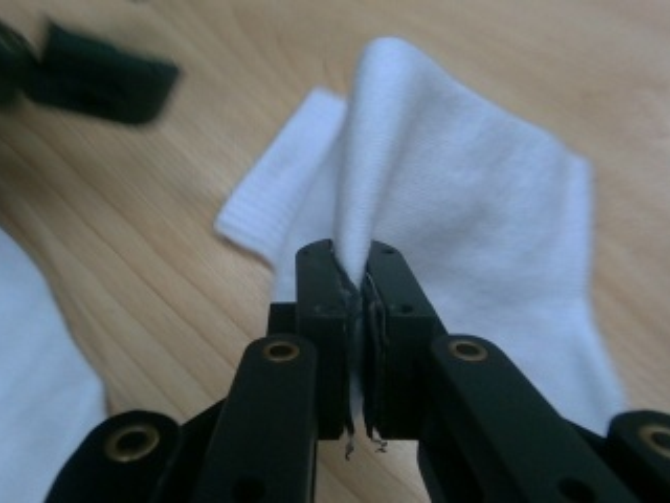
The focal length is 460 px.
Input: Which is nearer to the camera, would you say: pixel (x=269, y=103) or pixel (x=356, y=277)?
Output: pixel (x=356, y=277)
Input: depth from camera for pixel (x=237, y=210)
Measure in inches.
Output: 6.5
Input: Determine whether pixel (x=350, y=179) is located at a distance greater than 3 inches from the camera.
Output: yes
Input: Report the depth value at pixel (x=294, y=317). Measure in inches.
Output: 3.3
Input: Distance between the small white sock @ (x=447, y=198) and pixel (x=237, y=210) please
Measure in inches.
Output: 2.9
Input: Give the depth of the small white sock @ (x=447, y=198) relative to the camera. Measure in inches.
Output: 5.5
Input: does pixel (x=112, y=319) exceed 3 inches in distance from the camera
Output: yes
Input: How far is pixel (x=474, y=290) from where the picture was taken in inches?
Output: 5.5
